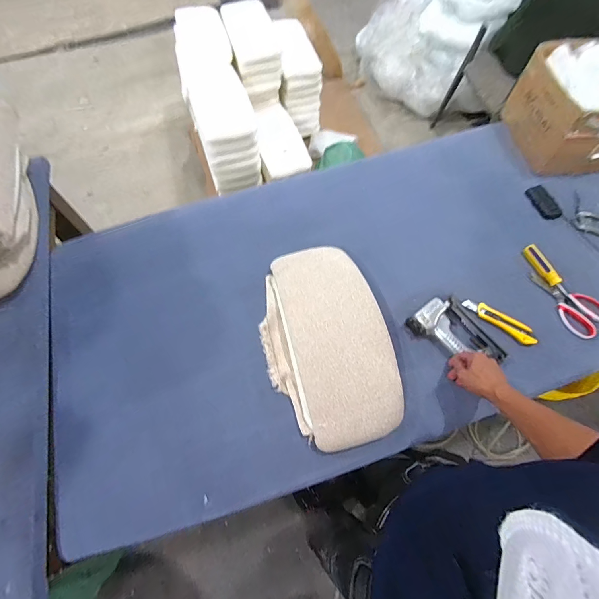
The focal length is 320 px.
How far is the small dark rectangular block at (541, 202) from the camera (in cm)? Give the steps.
Edge pixels: (531, 187), (556, 219)
Physical size: about 11.1 cm
Apparent size = sqrt((556 - 531)^2 + (219 - 187)^2) = 41 px
Depth = focal length * physical size / apparent size = 320 * 11.1 / 41 = 86.6 cm
